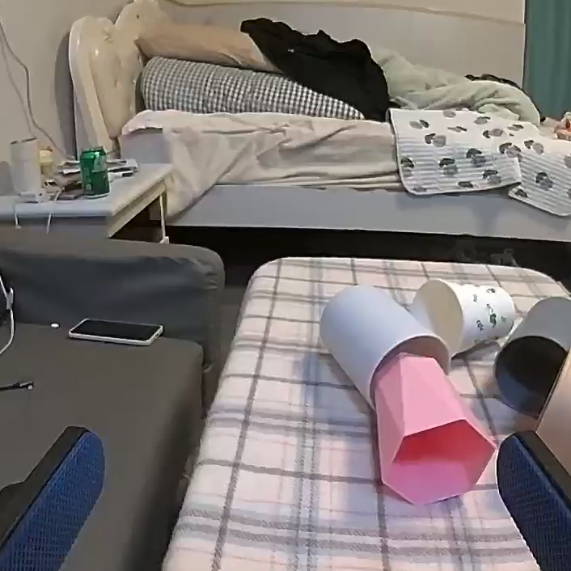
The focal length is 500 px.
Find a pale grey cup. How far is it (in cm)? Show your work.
Position in the image: (373, 342)
Edges: (343, 371), (412, 316)
Span in the image = sqrt((412 - 343)^2 + (371 - 316)^2) = 88 px
True span ≈ 6.7 cm
Depth = focal length * true span / span in the image = 500 * 6.7 / 88 = 38.1 cm
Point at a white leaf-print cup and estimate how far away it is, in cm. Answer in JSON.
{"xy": [467, 309], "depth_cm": 41.0}
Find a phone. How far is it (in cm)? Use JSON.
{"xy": [116, 330], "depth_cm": 84.7}
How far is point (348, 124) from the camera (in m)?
1.508
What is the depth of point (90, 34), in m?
1.347
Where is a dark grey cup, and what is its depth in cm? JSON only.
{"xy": [545, 352], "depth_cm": 34.8}
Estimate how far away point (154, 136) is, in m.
1.494
